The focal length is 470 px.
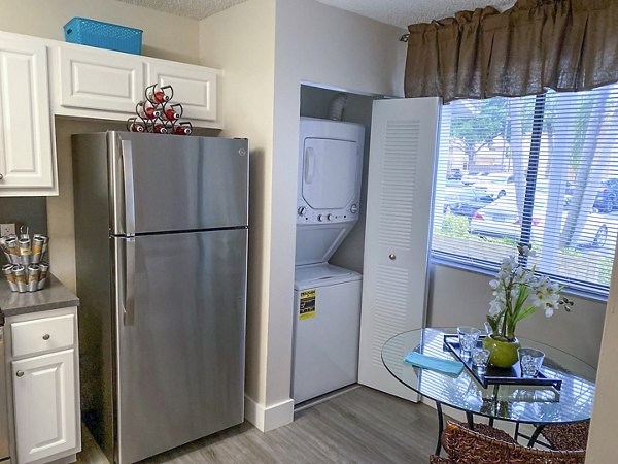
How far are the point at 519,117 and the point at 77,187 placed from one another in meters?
2.46

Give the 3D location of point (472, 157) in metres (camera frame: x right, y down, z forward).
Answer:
(0.99, -0.45, 2.88)

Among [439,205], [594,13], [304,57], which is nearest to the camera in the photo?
[594,13]

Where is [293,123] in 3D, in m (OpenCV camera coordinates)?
(-0.09, -0.60, 2.62)

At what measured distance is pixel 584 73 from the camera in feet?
7.38

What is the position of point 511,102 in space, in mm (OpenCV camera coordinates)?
(1142, -729, 2668)

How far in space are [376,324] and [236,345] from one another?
3.44 feet

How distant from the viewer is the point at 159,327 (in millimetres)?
2332

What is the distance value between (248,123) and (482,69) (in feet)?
4.43

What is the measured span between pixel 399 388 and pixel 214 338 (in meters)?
1.37

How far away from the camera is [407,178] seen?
3.00 metres

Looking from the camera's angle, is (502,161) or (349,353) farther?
(349,353)

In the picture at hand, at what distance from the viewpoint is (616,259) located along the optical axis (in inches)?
25.7

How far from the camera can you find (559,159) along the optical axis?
2469 mm

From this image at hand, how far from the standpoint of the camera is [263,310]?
2.72m

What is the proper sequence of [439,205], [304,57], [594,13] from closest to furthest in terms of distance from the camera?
1. [594,13]
2. [304,57]
3. [439,205]

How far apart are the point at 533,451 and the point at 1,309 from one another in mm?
2115

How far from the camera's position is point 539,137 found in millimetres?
2557

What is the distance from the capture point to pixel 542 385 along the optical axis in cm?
188

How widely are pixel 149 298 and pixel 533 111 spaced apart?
7.34ft

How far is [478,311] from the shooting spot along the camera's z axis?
9.29 feet

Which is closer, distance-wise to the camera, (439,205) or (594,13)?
(594,13)

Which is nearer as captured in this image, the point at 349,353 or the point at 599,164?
the point at 599,164
